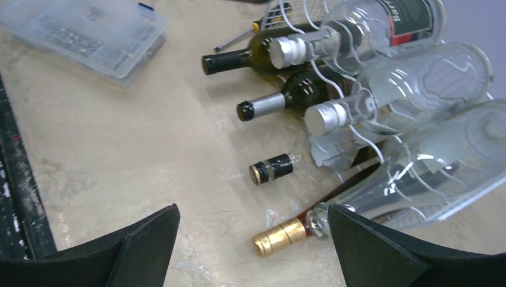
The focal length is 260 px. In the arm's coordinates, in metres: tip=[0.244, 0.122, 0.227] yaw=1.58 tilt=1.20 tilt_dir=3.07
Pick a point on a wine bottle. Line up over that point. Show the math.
Wine bottle: pixel (306, 91)
Spot straight below the gripper: (219, 247)
Offset right in the picture ≈ 0.113 m
Offset up in the picture ≈ 0.218 m
Picture right, in the arm's axes = (cos(yaw), sin(yaw)) = (cos(1.58), sin(1.58)) = (-0.009, 1.000)
Picture up, in the arm's axes = (-sin(yaw), cos(yaw)) = (-1.000, -0.009)
Move = offset right * picture right + offset up * picture up = 0.113 * (-0.009, 1.000) + 0.218 * (-1.000, -0.009) = (-0.219, 0.111) m
New position = tip + move = (0.244, 0.122) + (-0.219, 0.111) = (0.025, 0.233) m
Length of the move = sqrt((-0.219)^2 + 0.111^2) = 0.246 m
Lined up before the move (within 0.02 m)? 0.246 >= 0.02, so no
